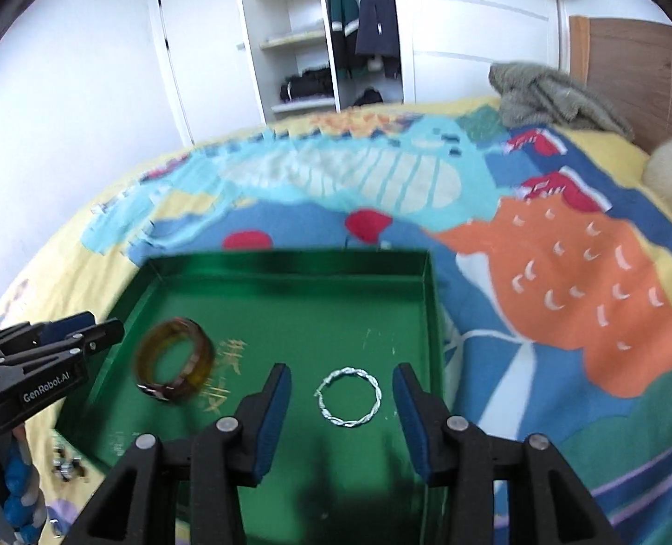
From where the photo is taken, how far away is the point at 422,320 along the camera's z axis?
0.674ft

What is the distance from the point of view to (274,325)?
222 mm

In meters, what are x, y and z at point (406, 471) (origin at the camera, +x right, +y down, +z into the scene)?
(0.040, 0.112, 0.129)

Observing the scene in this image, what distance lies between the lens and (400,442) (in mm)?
143

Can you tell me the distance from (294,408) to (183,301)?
6.52 inches

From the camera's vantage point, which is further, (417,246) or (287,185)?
(287,185)

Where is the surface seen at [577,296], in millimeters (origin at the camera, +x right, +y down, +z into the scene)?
(186, 14, 161)

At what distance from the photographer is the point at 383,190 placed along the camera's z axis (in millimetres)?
342

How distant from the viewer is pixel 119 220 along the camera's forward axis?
46.9 centimetres

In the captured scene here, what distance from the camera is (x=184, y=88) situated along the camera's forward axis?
1712mm

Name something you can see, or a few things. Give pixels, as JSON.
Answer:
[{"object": "twisted silver bangle", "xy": [349, 402]}]

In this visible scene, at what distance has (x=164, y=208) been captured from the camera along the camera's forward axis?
0.448m

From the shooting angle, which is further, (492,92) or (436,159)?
(492,92)

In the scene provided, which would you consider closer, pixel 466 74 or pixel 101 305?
pixel 101 305

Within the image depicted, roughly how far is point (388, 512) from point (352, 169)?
0.406 metres

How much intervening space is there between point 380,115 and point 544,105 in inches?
18.08

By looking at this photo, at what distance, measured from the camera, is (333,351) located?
7.78 inches

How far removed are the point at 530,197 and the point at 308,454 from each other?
14.07 inches
